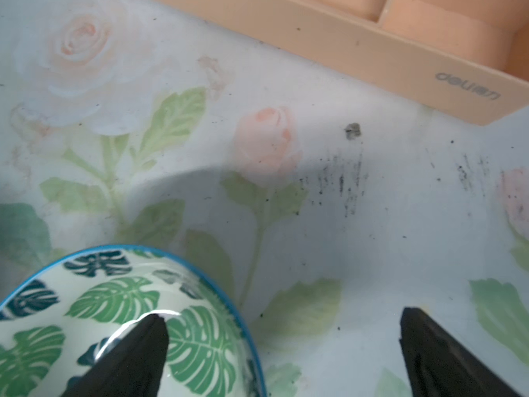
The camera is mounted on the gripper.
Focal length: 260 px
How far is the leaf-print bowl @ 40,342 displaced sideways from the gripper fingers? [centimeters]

10.6 left

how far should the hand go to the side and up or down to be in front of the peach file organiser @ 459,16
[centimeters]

11.8 right, then 9.5 up

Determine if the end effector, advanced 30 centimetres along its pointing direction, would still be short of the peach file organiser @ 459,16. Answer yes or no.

No.

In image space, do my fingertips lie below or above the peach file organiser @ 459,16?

Below.

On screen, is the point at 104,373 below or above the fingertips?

Below.

